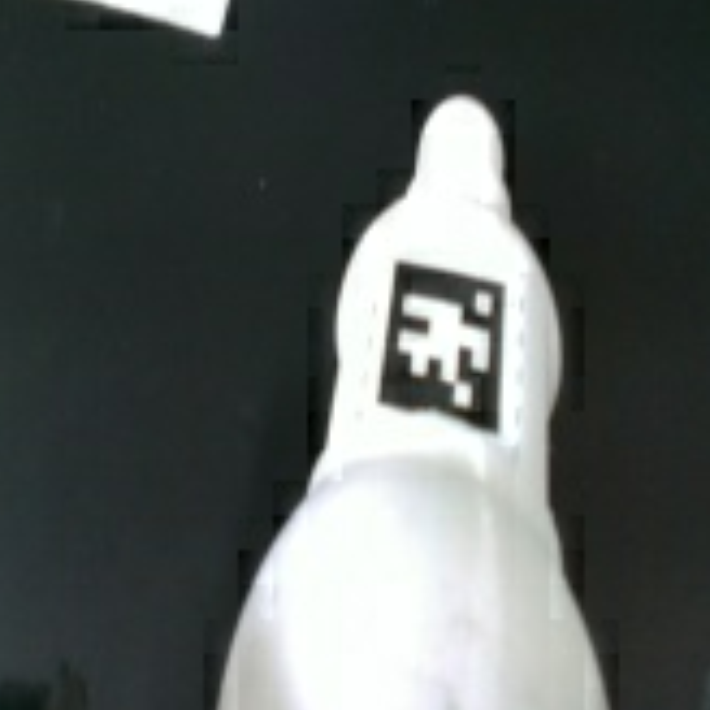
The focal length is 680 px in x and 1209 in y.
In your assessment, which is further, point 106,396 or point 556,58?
point 556,58

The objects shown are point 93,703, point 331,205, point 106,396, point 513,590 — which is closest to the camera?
point 513,590

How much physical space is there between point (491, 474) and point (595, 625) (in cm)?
5.6

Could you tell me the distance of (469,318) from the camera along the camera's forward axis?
12.0cm

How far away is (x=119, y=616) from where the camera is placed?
5.68 inches

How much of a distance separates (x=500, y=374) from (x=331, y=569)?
0.127ft

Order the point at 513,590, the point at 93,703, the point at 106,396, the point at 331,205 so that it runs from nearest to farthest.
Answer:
the point at 513,590
the point at 93,703
the point at 106,396
the point at 331,205

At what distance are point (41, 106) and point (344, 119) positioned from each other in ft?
0.277

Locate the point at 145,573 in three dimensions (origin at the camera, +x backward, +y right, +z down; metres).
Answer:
(-0.148, -0.045, 0.027)

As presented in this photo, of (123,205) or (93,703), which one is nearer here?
(93,703)

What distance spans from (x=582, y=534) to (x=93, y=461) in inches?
4.37

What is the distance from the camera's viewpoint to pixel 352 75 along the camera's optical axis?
197 mm

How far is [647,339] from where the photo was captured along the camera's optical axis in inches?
6.70

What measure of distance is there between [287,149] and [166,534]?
0.070m

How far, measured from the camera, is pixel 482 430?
0.360 ft

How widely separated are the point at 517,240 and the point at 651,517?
2.17 inches

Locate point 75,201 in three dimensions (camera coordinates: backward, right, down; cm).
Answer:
(-18.0, -7.4, -2.3)

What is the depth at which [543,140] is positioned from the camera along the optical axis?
0.626 ft

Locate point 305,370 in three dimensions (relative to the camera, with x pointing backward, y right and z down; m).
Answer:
(-0.165, -0.012, 0.002)

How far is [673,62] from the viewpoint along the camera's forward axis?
202 mm

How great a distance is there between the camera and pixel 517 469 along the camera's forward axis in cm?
10.7

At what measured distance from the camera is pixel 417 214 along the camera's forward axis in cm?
13.0

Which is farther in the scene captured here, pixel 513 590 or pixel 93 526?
pixel 93 526
